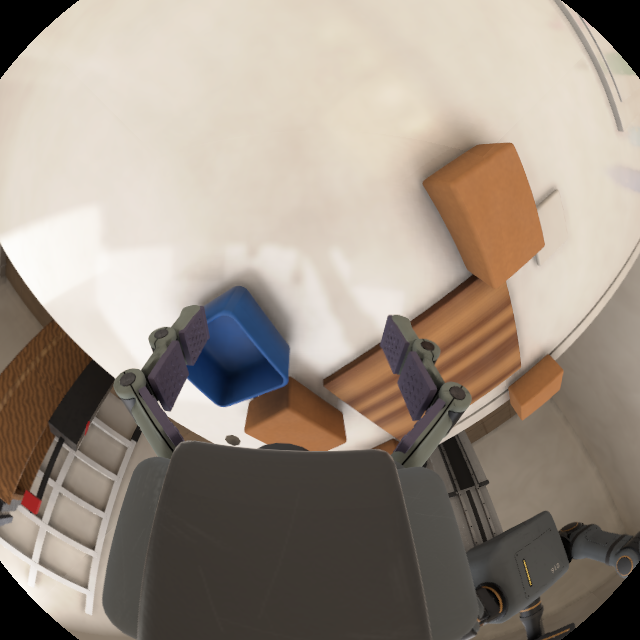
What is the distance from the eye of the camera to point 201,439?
189.3cm

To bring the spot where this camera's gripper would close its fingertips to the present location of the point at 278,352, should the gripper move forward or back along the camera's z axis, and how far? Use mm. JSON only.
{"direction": "forward", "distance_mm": 73}

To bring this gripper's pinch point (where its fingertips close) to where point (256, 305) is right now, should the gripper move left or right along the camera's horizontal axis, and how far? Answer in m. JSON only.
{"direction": "left", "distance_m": 0.043}

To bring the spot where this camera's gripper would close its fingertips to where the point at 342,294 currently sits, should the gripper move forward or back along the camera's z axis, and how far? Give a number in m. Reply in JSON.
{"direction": "forward", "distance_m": 0.082}

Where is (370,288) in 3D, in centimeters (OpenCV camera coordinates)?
(4.7, -2.9, 22.0)

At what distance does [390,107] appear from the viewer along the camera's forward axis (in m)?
0.13

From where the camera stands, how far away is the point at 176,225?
17.5 cm

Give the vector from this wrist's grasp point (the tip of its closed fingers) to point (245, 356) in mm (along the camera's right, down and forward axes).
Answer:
(-65, 36, 109)

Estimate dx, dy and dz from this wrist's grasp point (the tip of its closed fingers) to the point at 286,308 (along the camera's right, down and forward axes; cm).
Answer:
(-1.7, -1.4, 8.6)

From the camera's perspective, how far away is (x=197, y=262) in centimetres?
19.5

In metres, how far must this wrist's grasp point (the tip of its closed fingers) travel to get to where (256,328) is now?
0.07

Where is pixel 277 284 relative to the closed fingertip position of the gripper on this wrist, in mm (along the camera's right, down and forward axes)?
(-24, -35, 73)

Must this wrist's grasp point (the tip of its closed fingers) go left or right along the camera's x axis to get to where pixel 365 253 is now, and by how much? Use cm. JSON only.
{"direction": "right", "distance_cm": 5.4}

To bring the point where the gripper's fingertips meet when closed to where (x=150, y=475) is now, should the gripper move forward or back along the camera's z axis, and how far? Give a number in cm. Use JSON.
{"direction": "back", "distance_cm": 10.4}

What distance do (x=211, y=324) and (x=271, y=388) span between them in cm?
8.8

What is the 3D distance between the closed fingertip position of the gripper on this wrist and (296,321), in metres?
0.10

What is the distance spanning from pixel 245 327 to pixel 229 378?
112 mm

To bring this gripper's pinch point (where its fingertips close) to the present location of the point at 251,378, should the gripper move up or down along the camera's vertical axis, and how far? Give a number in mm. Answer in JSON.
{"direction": "down", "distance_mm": 58}

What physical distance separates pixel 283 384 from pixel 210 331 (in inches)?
3.69

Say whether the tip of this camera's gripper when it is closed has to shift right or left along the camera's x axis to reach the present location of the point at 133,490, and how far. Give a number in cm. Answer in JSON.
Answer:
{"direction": "left", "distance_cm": 2.6}
